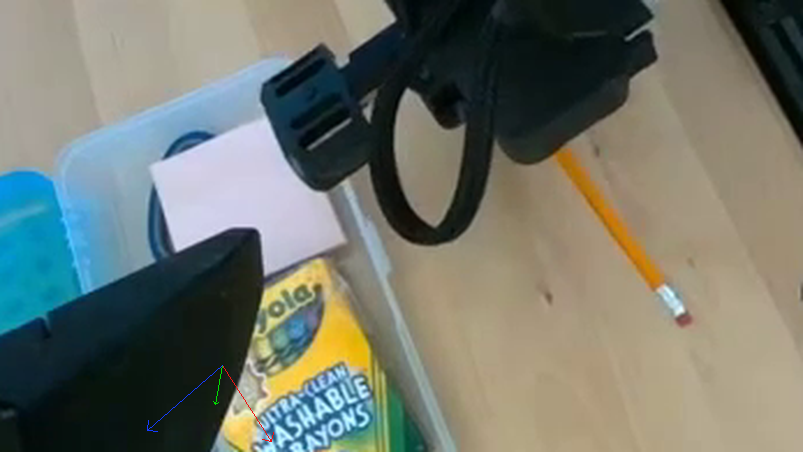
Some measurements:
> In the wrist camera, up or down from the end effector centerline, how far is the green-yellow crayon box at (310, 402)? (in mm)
156 down
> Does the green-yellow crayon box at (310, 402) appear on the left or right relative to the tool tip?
left
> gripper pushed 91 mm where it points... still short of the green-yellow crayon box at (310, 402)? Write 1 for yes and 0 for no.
1
